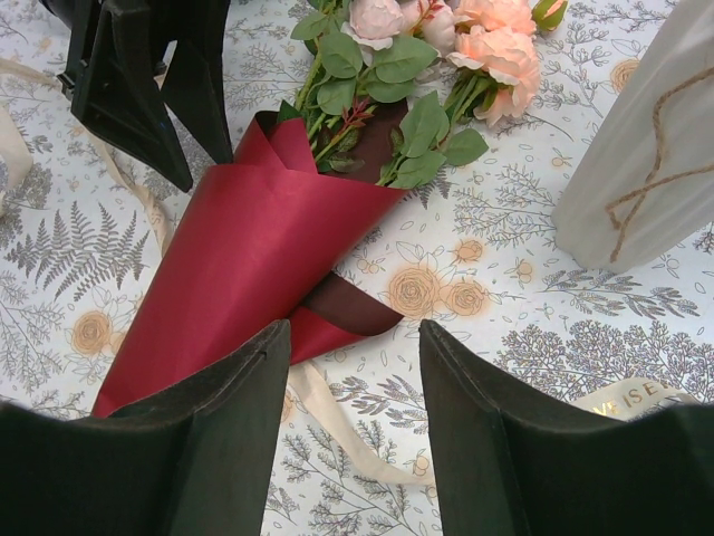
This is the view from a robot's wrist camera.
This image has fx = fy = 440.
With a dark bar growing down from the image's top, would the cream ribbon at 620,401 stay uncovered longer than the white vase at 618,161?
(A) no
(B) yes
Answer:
(B)
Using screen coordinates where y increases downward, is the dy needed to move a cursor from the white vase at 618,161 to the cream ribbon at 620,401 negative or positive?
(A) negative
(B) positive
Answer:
(B)
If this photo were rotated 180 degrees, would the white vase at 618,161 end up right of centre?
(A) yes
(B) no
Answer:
(B)
